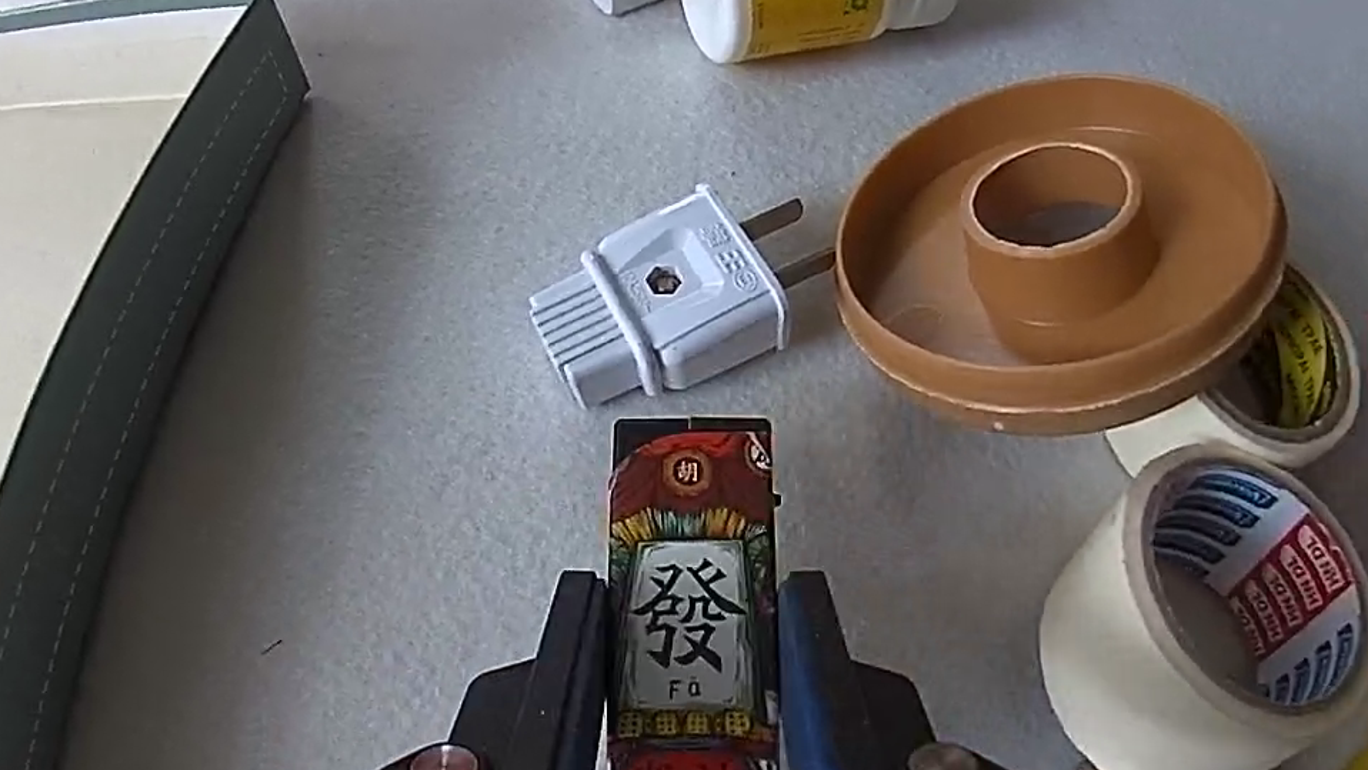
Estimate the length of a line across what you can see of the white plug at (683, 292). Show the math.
Physical span ≈ 3.2 cm
Edge pixels: (643, 217), (725, 370)
Span in pixels = sqrt((725 - 643)^2 + (370 - 217)^2) = 174 px
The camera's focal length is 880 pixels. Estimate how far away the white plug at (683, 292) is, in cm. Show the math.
Depth = focal length * physical span / span in pixels = 880 * 3.2 / 174 = 16.2 cm
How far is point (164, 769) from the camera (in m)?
0.125
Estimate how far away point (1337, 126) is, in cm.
20.5
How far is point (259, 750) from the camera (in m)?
0.129
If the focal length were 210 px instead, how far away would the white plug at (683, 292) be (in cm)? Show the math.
Depth = focal length * physical span / span in pixels = 210 * 3.2 / 174 = 3.9 cm
